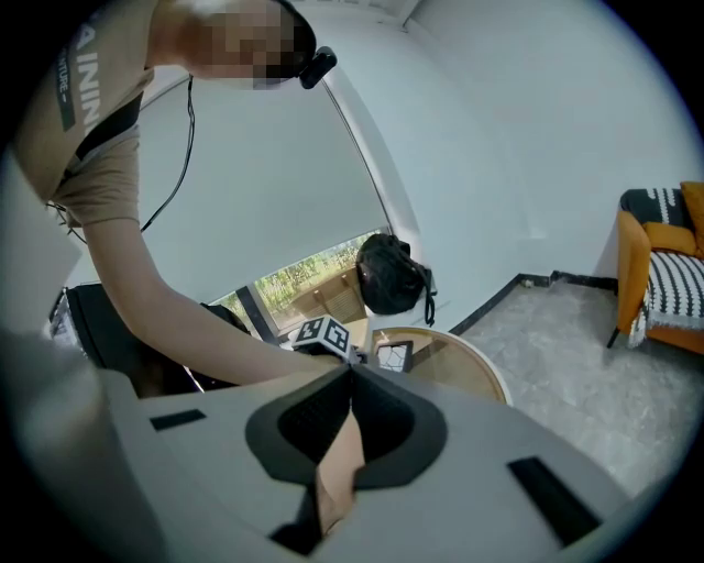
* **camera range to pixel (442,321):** 84.9 centimetres
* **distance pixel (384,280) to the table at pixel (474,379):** 43.0 centimetres
